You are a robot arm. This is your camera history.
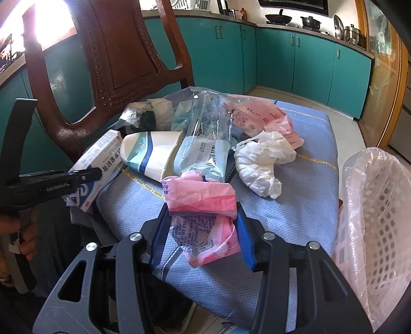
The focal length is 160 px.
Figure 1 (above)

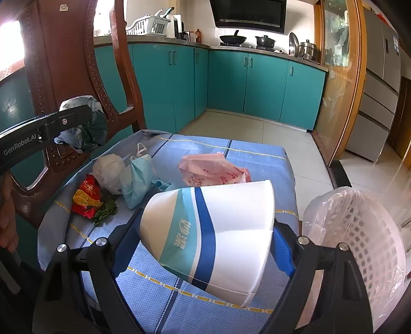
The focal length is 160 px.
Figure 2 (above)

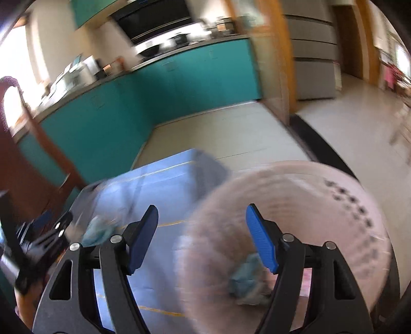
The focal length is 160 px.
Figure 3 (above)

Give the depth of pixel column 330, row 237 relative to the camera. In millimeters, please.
approx. 195 millimetres
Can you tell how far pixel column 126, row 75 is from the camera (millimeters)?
approx. 1276 millimetres
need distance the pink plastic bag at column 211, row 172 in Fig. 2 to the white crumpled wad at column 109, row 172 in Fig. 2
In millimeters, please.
approx. 169 millimetres
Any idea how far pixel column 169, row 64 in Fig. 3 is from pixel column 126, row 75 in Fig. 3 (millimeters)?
approx. 465 millimetres
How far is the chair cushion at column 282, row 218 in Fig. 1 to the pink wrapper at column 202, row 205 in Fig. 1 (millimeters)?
approx. 98 millimetres
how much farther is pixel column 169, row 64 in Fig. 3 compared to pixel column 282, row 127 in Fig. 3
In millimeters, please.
approx. 191 millimetres
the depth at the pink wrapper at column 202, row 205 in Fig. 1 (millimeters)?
approx. 103 millimetres
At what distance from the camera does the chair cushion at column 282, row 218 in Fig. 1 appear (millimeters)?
approx. 146 millimetres
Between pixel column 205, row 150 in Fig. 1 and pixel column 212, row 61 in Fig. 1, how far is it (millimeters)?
approx. 975 millimetres
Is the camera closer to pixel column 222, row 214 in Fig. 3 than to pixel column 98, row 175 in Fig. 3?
yes
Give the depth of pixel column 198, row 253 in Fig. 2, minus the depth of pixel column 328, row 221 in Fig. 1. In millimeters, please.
-40 millimetres
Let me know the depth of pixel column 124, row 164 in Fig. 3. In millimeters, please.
approx. 1146 millimetres
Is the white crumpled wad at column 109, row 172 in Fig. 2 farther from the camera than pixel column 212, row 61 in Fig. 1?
no
